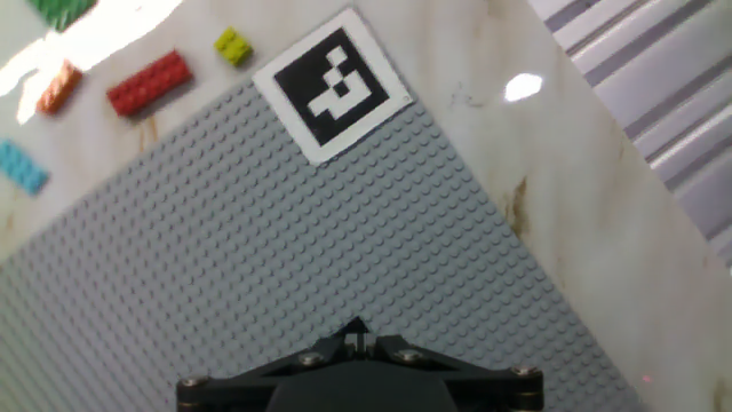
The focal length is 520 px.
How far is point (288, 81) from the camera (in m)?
0.303
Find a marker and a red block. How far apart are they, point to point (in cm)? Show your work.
Marker: at (332, 84), depth ≈ 30.3 cm
Red block: at (149, 84), depth ≈ 30.2 cm
Difference in the image plane ≈ 10.6 cm
Depth difference = 30.3 − 30.2 = 0.1 cm
Total distance = √(difference in the image plane² + depth difference²) = √(10.6² + 0.1²) = 10.6 cm
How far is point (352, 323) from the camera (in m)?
0.305
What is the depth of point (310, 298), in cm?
30.6
